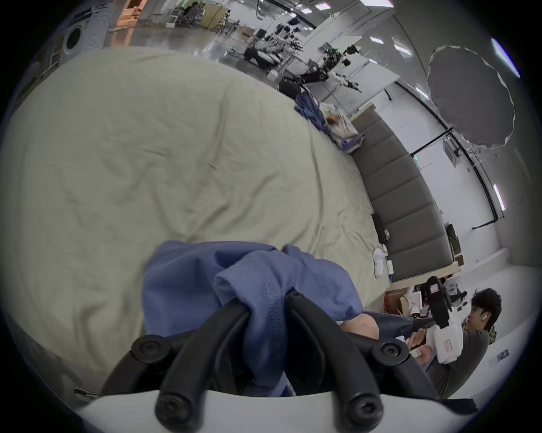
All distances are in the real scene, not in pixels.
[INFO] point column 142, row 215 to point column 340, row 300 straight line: 28.2cm
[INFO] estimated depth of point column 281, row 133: 51.9cm
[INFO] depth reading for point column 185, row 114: 30.5cm
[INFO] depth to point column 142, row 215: 18.5cm
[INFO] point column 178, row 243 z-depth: 20.1cm
